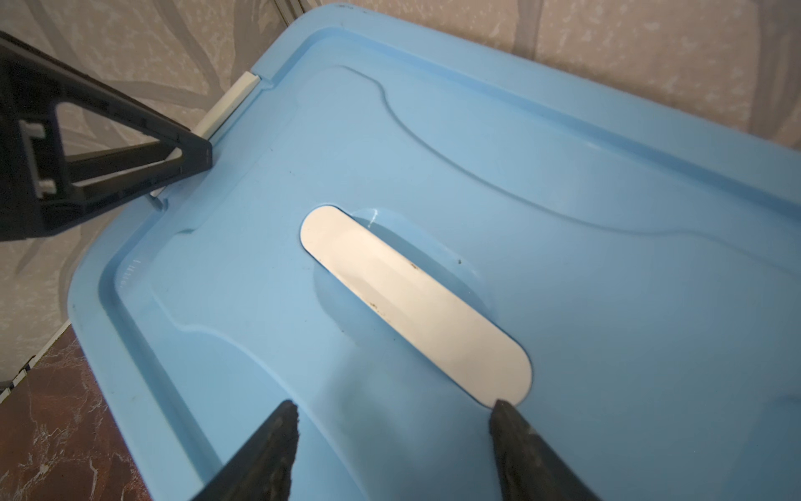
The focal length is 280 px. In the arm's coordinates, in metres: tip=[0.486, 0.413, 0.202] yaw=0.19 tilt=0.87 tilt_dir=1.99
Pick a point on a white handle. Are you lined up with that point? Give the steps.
White handle: pixel (411, 304)
Going straight down, the gripper lands at: (392, 411)
Gap right in the image: about 0.010 m
Gap up in the image: about 0.035 m
Image right, in the arm's axes = (cos(yaw), sin(yaw)) = (cos(0.19), sin(0.19)) = (0.982, 0.189)
Image up, in the arm's axes = (-sin(yaw), cos(yaw)) = (-0.189, 0.982)
Move = gap right * image right + gap up * image up = 0.010 * (0.982, 0.189) + 0.035 * (-0.189, 0.982) = (0.003, 0.036) m
New position = tip + move = (0.486, 0.413) + (0.003, 0.036) = (0.489, 0.449) m
Distance to move = sqrt(0.003^2 + 0.036^2) = 0.036 m
Lined up (within 0.02 m)? 0.036 >= 0.02, so no
